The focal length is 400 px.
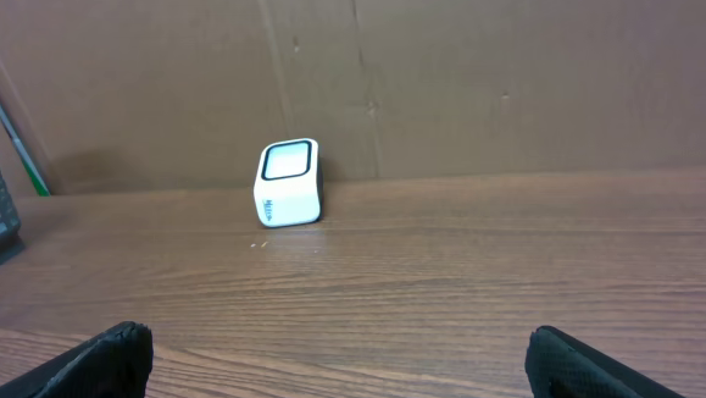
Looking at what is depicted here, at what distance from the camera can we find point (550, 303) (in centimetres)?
34.7

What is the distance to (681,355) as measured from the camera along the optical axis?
11.14 inches

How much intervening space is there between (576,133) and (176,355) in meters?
0.553

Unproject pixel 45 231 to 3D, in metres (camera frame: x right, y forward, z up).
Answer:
(-0.557, 0.692, -0.058)

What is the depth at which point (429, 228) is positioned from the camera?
1.605 ft

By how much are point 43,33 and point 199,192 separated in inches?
16.52

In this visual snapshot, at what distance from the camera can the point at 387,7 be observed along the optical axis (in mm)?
536

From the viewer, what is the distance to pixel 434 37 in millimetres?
537

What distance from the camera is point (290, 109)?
0.645 metres

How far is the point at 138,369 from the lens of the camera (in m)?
0.088

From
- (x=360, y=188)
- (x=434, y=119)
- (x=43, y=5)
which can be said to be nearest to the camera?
(x=434, y=119)

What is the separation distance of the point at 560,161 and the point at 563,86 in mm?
106

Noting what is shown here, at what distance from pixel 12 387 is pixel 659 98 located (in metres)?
0.636

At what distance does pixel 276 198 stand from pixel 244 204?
136 millimetres

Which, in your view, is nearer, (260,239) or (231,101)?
(260,239)

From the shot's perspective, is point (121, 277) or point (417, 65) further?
point (417, 65)

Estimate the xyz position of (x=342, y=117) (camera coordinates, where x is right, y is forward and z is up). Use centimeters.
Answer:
(-1.8, 62.6, 12.8)

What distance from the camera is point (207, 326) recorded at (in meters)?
0.391

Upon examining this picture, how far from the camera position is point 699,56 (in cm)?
47.0

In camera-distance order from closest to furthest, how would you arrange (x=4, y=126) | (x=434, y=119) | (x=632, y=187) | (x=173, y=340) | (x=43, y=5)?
(x=173, y=340) → (x=632, y=187) → (x=434, y=119) → (x=43, y=5) → (x=4, y=126)

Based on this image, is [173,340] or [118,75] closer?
[173,340]

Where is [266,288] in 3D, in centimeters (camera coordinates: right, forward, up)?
(-9.6, 43.3, -9.9)

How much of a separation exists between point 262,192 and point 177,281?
0.157 m
